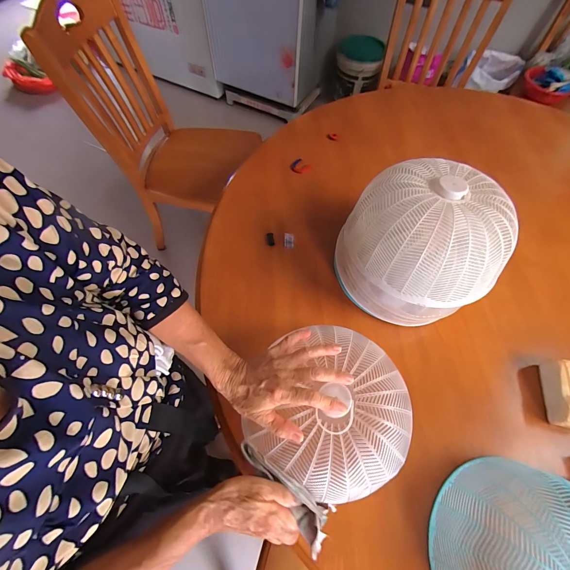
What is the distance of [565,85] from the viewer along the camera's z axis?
1.354 m

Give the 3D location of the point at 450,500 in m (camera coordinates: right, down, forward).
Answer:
(0.222, 0.289, 0.398)

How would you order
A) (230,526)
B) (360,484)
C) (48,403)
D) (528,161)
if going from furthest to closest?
(528,161) > (360,484) > (230,526) > (48,403)

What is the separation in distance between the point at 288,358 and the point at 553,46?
2.219 metres

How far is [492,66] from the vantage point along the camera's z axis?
167.4 centimetres

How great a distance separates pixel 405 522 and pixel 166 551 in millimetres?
311

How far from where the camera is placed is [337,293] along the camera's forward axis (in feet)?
1.816

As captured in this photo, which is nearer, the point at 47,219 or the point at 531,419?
the point at 47,219

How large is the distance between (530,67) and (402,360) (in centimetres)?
191.1

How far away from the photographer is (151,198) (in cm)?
112.7

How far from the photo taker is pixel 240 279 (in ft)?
1.884

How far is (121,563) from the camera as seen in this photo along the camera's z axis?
27.9 cm

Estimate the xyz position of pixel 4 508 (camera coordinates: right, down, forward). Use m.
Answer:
(-0.165, 0.132, 0.175)

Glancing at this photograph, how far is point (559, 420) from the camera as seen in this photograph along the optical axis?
44.7 cm

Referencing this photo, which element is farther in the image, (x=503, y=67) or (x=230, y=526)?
(x=503, y=67)

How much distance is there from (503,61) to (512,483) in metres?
2.161

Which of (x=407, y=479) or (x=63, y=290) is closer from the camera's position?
(x=63, y=290)

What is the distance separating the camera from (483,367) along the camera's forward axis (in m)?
0.511

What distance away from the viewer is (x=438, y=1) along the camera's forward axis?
4.086 ft

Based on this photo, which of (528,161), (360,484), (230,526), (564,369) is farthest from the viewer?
(528,161)

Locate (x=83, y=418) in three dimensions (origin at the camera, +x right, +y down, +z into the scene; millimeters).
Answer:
(-152, 101, 224)

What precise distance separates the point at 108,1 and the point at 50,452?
1252mm

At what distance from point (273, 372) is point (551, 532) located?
0.352 metres
